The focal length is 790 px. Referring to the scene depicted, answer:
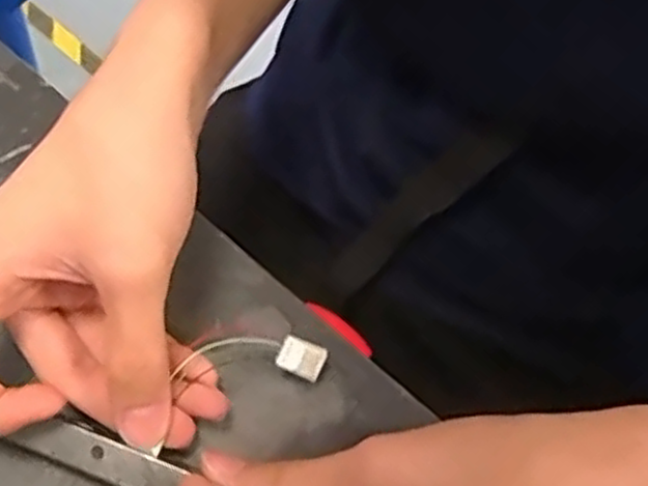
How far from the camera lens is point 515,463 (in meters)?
0.234

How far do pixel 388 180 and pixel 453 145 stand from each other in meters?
0.038

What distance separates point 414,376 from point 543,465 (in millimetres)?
218

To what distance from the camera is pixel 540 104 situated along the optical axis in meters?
0.407

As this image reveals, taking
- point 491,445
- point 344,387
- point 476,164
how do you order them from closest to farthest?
point 491,445, point 344,387, point 476,164

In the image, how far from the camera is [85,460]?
260mm

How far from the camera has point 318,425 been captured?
291 millimetres

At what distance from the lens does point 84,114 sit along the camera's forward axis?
25.4 centimetres

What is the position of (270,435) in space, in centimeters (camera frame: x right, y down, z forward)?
(-2.0, 7.1, 28.7)

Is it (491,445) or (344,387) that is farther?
(344,387)

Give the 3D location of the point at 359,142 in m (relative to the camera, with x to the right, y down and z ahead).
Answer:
(0.017, -0.053, 0.449)

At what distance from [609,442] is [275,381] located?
0.376 feet

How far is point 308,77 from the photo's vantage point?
0.488 metres

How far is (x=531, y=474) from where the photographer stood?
23.1cm

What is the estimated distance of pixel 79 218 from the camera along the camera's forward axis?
24.1 centimetres

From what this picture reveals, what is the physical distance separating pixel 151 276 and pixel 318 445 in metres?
0.092

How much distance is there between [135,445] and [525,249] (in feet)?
0.802

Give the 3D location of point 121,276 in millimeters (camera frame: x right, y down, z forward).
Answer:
(-63, 10, 243)

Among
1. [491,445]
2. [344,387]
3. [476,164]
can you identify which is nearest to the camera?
[491,445]

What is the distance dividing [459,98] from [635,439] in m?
0.218

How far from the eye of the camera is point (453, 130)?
426 millimetres

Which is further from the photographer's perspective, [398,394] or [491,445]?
[398,394]
